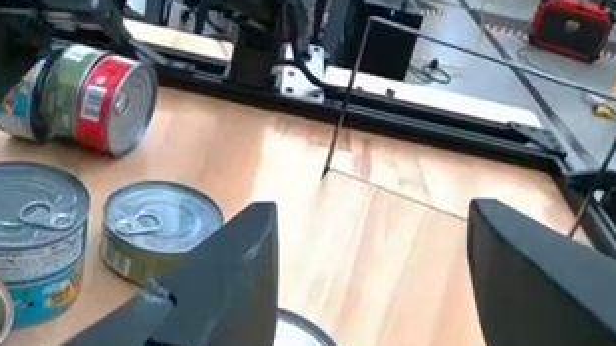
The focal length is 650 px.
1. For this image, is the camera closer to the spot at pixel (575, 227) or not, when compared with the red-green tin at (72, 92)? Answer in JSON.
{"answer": false}
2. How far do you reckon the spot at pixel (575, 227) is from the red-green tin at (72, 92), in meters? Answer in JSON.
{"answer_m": 0.524}
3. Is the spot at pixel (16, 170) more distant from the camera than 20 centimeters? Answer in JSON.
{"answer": true}
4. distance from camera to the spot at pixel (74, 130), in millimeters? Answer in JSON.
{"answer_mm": 567}
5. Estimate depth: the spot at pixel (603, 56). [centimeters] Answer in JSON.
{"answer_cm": 444.7}
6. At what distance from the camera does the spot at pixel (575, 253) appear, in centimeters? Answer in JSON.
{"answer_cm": 8.6}
